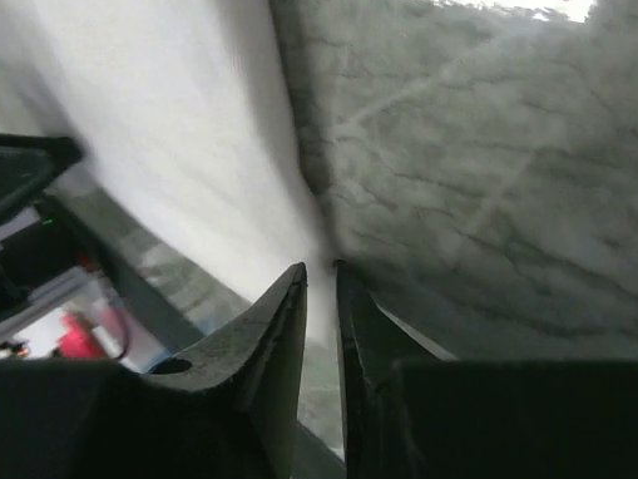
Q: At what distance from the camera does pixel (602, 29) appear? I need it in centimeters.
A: It's 6.2 centimetres away.
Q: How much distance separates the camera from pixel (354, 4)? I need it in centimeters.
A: 9.0 centimetres or so.
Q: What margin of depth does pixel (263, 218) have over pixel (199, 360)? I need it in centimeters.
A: Looks like 6.9 centimetres.
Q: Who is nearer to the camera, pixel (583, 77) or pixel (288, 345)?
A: Pixel (583, 77), I think.
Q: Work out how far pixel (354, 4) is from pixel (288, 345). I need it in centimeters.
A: Close to 7.1 centimetres.
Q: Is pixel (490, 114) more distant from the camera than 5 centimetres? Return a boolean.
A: true
